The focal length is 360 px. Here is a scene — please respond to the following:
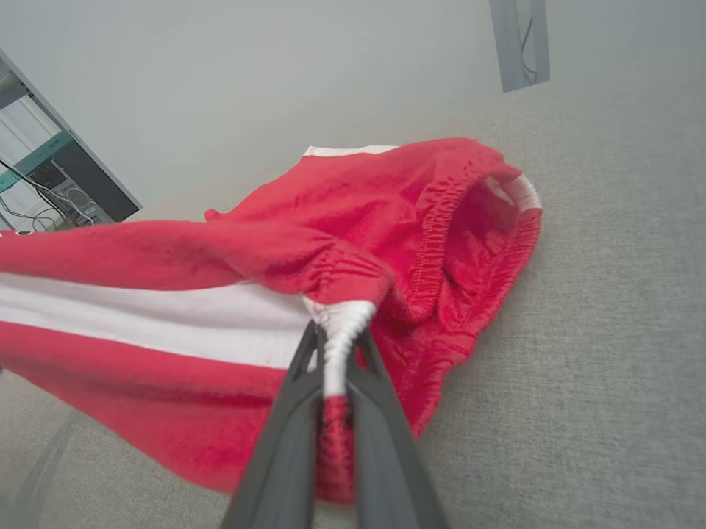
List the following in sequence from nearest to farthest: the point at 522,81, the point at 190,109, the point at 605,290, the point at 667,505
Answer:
the point at 667,505
the point at 605,290
the point at 522,81
the point at 190,109

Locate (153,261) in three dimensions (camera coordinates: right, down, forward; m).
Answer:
(-0.072, -0.001, 0.126)

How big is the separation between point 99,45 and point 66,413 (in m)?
0.795

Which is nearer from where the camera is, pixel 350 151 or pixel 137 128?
pixel 350 151

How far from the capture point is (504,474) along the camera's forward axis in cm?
12.3

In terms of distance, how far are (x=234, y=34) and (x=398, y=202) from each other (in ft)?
2.052

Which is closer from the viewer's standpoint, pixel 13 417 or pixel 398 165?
pixel 398 165

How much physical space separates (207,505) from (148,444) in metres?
0.058

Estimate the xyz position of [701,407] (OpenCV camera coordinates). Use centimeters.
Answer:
(11.2, 4.6, 11.4)

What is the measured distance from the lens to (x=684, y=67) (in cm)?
26.4

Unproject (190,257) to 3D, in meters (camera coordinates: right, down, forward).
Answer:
(-0.056, -0.003, 0.122)

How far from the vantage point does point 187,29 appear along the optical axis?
0.676 metres

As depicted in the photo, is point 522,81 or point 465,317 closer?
point 465,317

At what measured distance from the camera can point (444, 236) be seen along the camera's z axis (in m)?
0.170

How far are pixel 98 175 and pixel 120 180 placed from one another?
79.4 cm

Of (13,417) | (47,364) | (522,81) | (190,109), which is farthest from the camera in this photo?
(190,109)

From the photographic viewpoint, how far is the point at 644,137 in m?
0.217

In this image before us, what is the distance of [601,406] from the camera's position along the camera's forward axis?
12.6 centimetres

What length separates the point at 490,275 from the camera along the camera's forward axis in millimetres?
173

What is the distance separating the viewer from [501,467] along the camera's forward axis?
0.125 meters

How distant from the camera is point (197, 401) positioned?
12.4cm

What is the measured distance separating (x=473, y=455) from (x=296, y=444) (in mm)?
97

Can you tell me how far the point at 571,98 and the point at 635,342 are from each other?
0.224 metres
